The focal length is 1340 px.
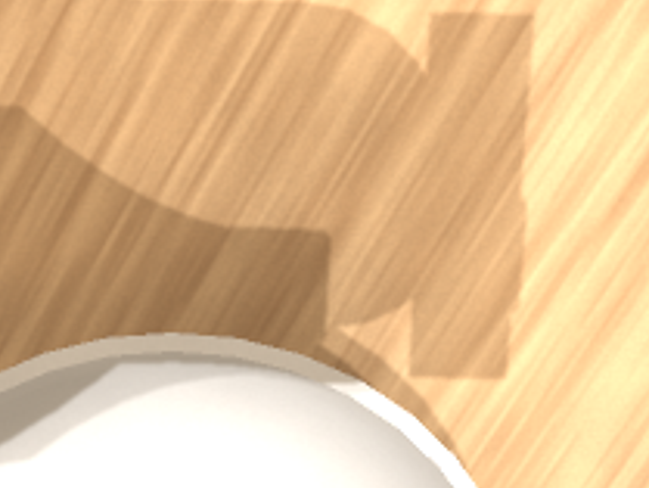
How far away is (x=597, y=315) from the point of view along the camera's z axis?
0.237m

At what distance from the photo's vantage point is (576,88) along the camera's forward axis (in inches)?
8.83

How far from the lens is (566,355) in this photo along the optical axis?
0.782ft

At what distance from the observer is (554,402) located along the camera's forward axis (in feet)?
0.790

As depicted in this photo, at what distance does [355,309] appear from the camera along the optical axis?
233mm
